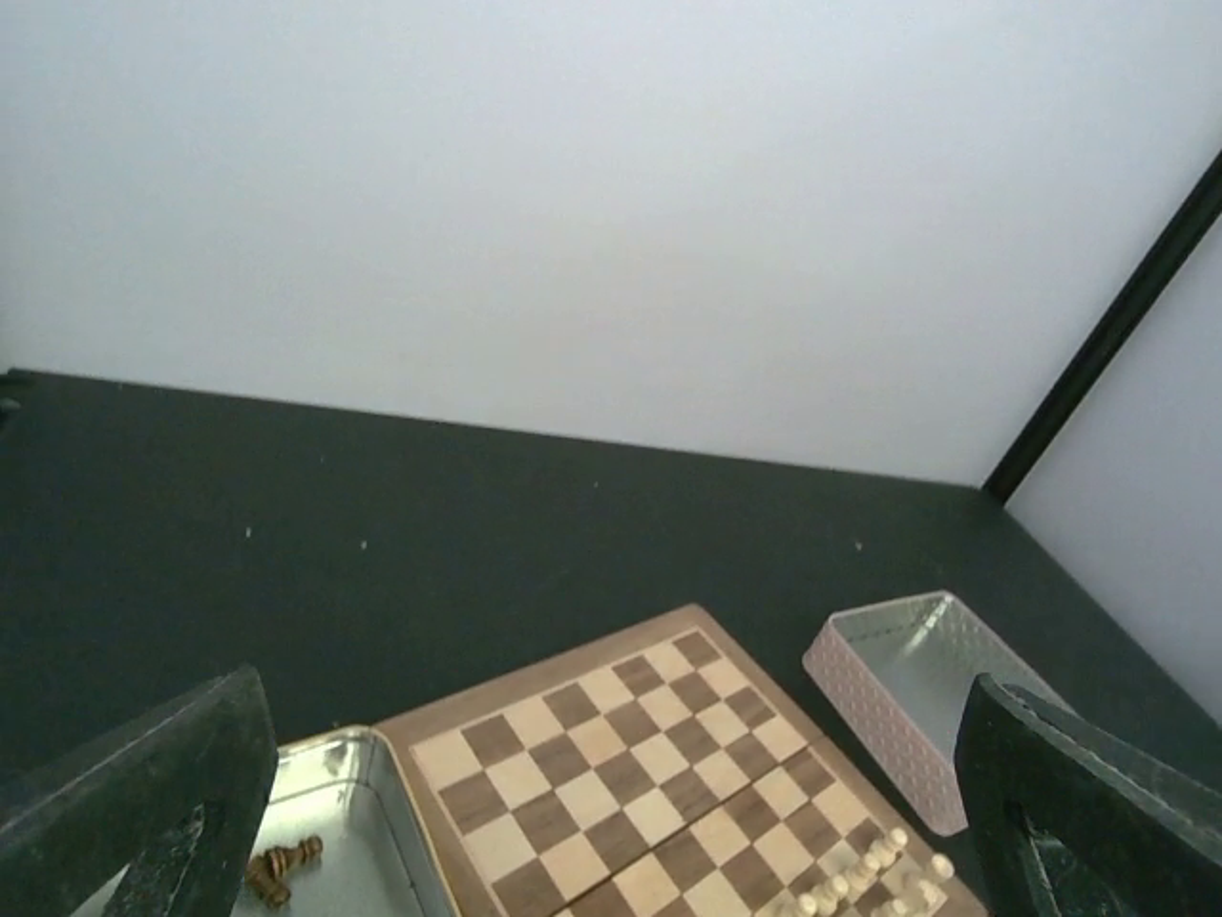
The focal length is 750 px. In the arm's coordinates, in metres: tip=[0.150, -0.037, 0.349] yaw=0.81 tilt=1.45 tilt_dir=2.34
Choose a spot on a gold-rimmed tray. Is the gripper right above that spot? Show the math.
Gold-rimmed tray: at (363, 763)
Where the gripper would land: below the image
Error right in the image ~ -0.051 m
Error up in the image ~ 0.194 m
Image right, in the arm's axes = (cos(yaw), sin(yaw)) = (cos(0.81), sin(0.81)) = (0.689, 0.724)
Image up, in the arm's axes = (-sin(yaw), cos(yaw)) = (-0.724, 0.689)
Move = error right * image right + error up * image up = -0.051 * (0.689, 0.724) + 0.194 * (-0.724, 0.689) = (-0.176, 0.097) m
Goal = tip + move = (0.150, -0.037) + (-0.176, 0.097) = (-0.026, 0.060) m
Distance to move = sqrt((-0.176)**2 + 0.097**2) = 0.201 m
Lined up (within 0.02 m)? 0.201 >= 0.02, so no
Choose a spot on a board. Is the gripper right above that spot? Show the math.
Board: at (632, 763)
Where the gripper would land: below the image
Error right in the image ~ 0.109 m
Error up in the image ~ 0.235 m
Image right, in the arm's axes = (cos(yaw), sin(yaw)) = (cos(0.81), sin(0.81)) = (0.689, 0.724)
Image up, in the arm's axes = (-sin(yaw), cos(yaw)) = (-0.724, 0.689)
Move = error right * image right + error up * image up = 0.109 * (0.689, 0.724) + 0.235 * (-0.724, 0.689) = (-0.095, 0.241) m
Goal = tip + move = (0.150, -0.037) + (-0.095, 0.241) = (0.055, 0.204) m
Distance to move = sqrt((-0.095)**2 + 0.241**2) = 0.259 m
Lined up (within 0.02 m)? 0.259 >= 0.02, so no
